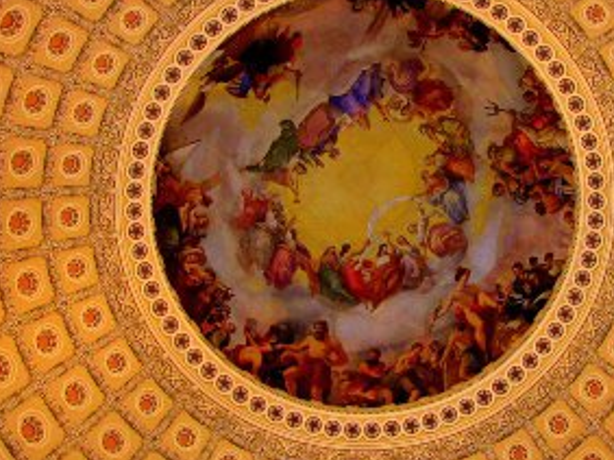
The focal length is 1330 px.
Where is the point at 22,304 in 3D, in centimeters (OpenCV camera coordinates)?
(-584, 153, 2775)

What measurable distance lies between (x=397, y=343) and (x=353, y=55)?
6730 mm

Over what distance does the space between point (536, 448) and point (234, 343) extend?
7.19 metres

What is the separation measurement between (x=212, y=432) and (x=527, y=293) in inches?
303

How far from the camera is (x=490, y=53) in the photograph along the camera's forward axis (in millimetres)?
29077

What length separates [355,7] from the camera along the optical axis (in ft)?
95.9

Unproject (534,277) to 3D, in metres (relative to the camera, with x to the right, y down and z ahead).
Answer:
(5.15, 1.08, 29.74)

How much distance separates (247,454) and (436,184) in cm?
766

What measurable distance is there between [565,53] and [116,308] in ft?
36.2

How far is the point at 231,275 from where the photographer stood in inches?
1213

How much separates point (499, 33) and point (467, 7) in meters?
0.91

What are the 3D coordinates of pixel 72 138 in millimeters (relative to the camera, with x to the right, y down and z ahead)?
(-4869, -1909, 28062)

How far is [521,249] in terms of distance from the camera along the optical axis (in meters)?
30.1

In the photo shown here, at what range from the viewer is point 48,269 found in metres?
28.1

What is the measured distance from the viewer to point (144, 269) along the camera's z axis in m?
29.1

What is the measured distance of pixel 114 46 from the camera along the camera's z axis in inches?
1093

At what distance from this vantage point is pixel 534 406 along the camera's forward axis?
28781 millimetres

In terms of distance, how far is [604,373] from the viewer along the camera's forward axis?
28467mm
